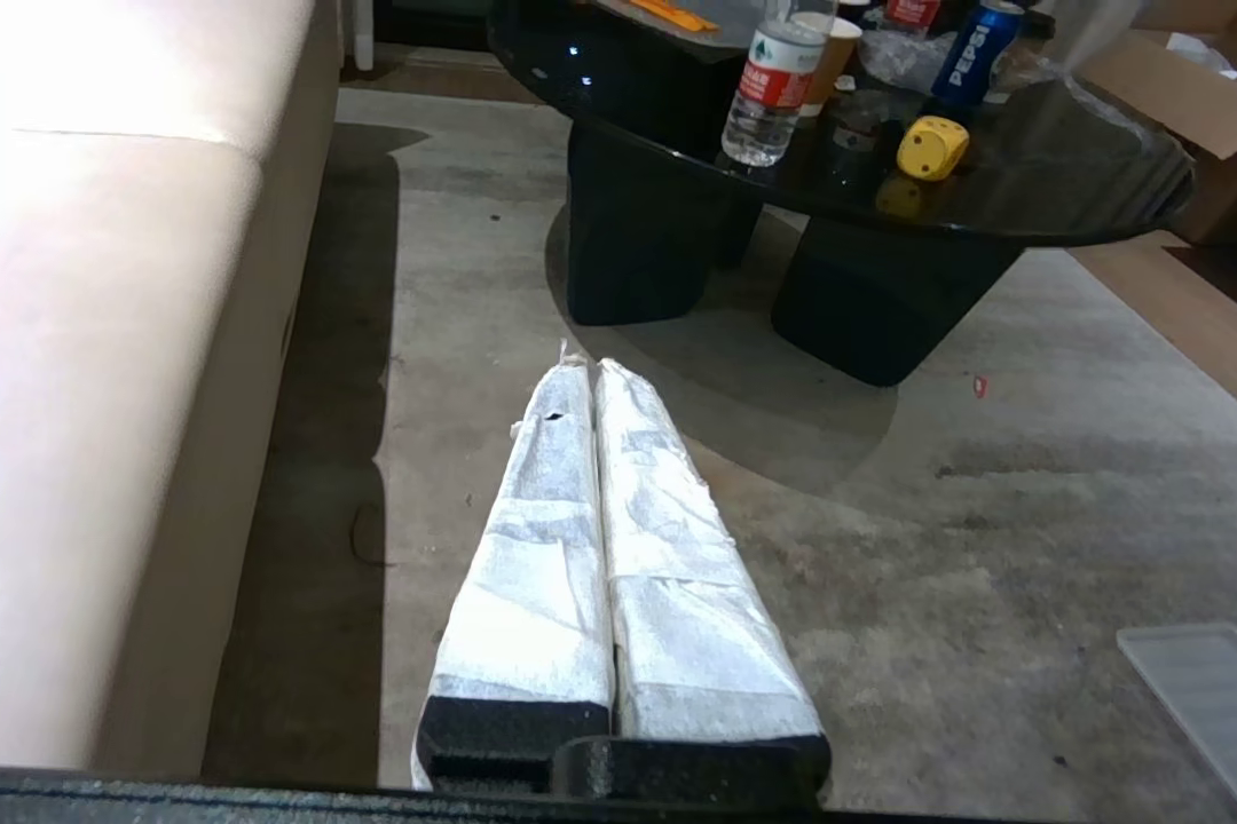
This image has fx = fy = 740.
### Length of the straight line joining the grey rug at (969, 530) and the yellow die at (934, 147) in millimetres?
Approx. 545 mm

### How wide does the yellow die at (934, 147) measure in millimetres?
Approx. 59 mm

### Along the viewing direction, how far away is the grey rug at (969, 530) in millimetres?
Approx. 1016 mm

